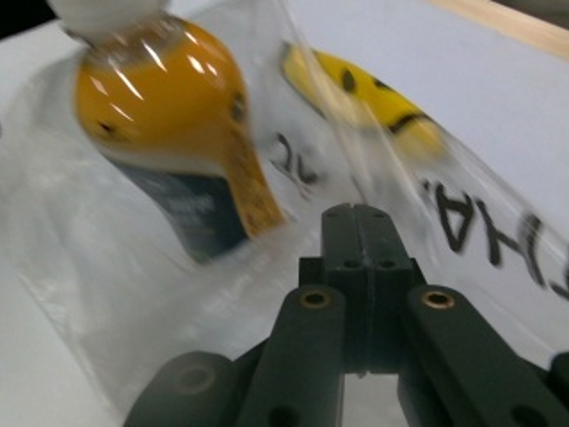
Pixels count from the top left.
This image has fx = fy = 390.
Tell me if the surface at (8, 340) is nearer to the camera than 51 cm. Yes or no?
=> yes
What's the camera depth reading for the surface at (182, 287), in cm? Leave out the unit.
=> 23.3
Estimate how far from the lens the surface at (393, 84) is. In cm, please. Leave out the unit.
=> 30.5
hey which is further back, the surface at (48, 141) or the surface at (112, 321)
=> surface at (48, 141)
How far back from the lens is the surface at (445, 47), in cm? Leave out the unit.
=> 31.9
